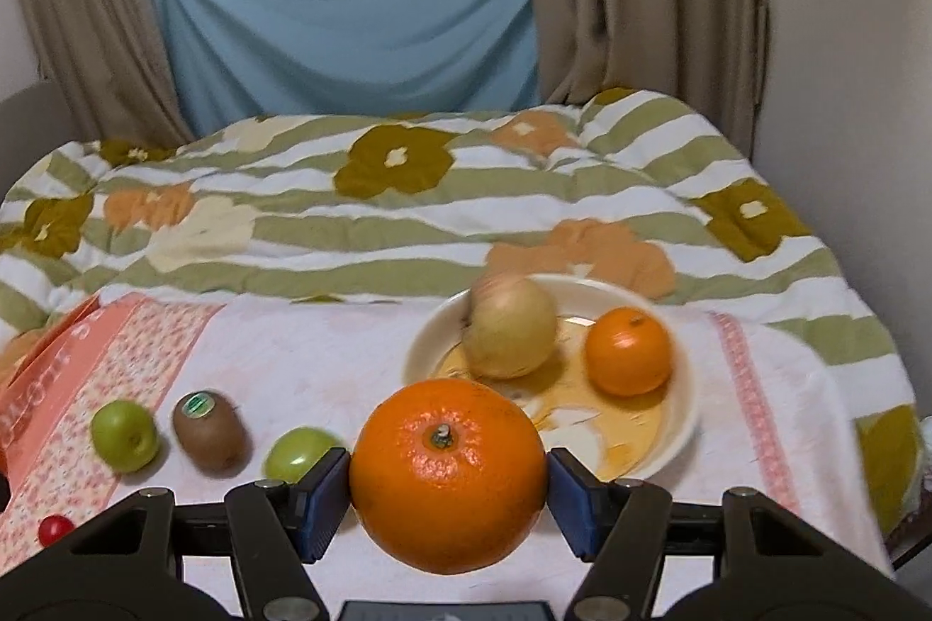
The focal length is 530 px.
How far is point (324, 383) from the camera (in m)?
0.390
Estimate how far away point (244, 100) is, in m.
1.513
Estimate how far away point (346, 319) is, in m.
0.446
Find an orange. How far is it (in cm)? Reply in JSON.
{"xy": [450, 461], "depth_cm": 11.8}
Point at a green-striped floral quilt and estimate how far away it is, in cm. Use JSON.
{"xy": [293, 208], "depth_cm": 98.7}
